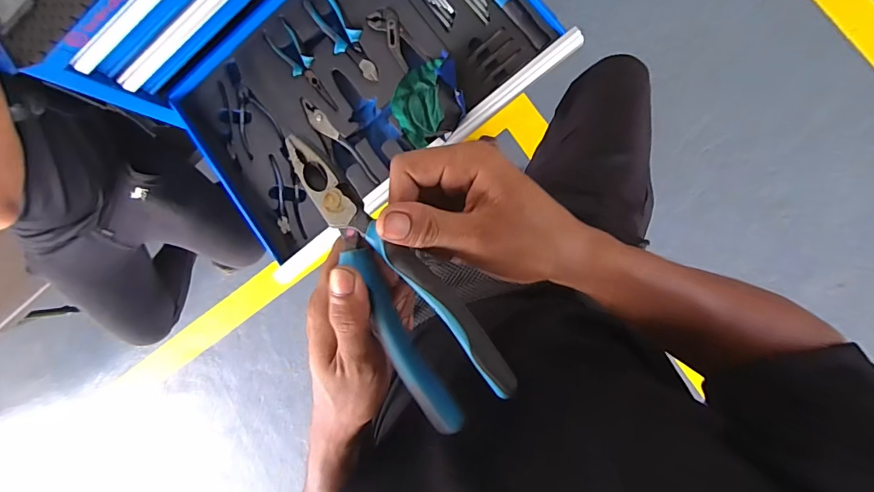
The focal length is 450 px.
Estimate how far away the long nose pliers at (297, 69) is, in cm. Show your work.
Edge pixels: (279, 18), (336, 110)
Real span parallel to the image plane ≈ 18.7 cm
Apparent span = √((336 - 279)² + (110 - 18)²) = 108 px
Depth = focal length · real span / apparent span = 450 · 18.7 / 108 = 77.9 cm
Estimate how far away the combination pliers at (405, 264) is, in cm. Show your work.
Edge pixels: (294, 172), (464, 415)
Real span parallel to the image plane ≈ 17.6 cm
Apparent span = √((464 - 294)² + (415 - 172)²) = 297 px
Depth = focal length · real span / apparent span = 450 · 17.6 / 297 = 26.7 cm
